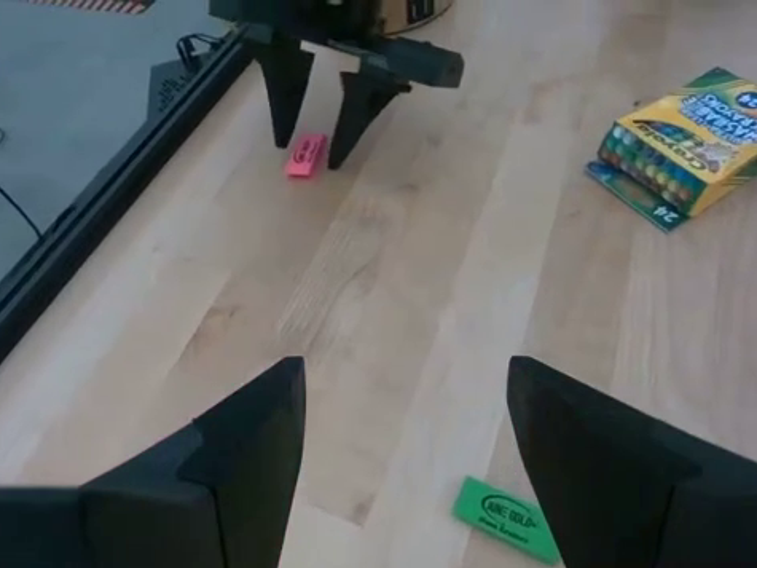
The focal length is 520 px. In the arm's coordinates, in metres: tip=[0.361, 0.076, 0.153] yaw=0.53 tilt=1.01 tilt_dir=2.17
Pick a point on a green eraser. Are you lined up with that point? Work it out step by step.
Green eraser: at (502, 516)
Going straight down, the gripper lands at: (427, 543)
Gap right in the image ≈ 0.034 m
Gap up in the image ≈ 0.009 m
Image right, in the arm's axes = (cos(yaw), sin(yaw)) = (cos(0.53), sin(0.53)) = (0.863, 0.506)
Image up, in the arm's axes = (-sin(yaw), cos(yaw)) = (-0.506, 0.863)
Move = gap right × image right + gap up × image up = 0.034 × (0.863, 0.506) + 0.009 × (-0.506, 0.863) = (0.025, 0.025) m
New position = tip + move = (0.361, 0.076) + (0.025, 0.025) = (0.386, 0.101) m
Distance to move = √(0.025² + 0.025²) = 0.035 m
Lined up (within 0.02 m)? 0.035 ≥ 0.02, so no
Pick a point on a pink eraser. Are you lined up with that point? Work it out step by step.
Pink eraser: at (300, 168)
Going straight down, the gripper lands at: (427, 543)
Gap right in the image ≈ -0.074 m
Gap up in the image ≈ 0.253 m
Image right, in the arm's axes = (cos(yaw), sin(yaw)) = (cos(0.53), sin(0.53)) = (0.863, 0.506)
Image up, in the arm's axes = (-sin(yaw), cos(yaw)) = (-0.506, 0.863)
Move = gap right × image right + gap up × image up = -0.074 × (0.863, 0.506) + 0.253 × (-0.506, 0.863) = (-0.192, 0.181) m
New position = tip + move = (0.361, 0.076) + (-0.192, 0.181) = (0.169, 0.257) m
Distance to move = √((-0.192)² + 0.181²) = 0.264 m
Lined up (within 0.02 m)? 0.264 ≥ 0.02, so no
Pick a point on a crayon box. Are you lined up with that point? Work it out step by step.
Crayon box: at (697, 142)
Going straight down, the gripper lands at: (427, 543)
Gap right in the image ≈ 0.185 m
Gap up in the image ≈ 0.214 m
Image right, in the arm's axes = (cos(yaw), sin(yaw)) = (cos(0.53), sin(0.53)) = (0.863, 0.506)
Image up, in the arm's axes = (-sin(yaw), cos(yaw)) = (-0.506, 0.863)
Move = gap right × image right + gap up × image up = 0.185 × (0.863, 0.506) + 0.214 × (-0.506, 0.863) = (0.051, 0.278) m
New position = tip + move = (0.361, 0.076) + (0.051, 0.278) = (0.412, 0.354) m
Distance to move = √(0.051² + 0.278²) = 0.283 m
Lined up (within 0.02 m)? 0.283 ≥ 0.02, so no
